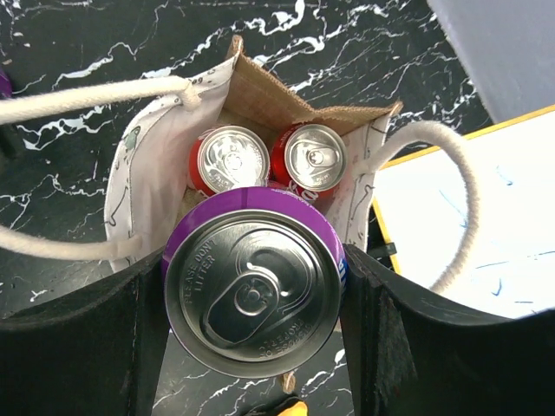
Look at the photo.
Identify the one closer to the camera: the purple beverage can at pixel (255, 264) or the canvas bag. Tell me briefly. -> Pretty sure it's the purple beverage can.
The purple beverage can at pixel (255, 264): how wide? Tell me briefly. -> About 2.2 inches across.
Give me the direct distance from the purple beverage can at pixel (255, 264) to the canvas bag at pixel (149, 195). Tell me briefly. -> Roughly 7.5 inches in a straight line.
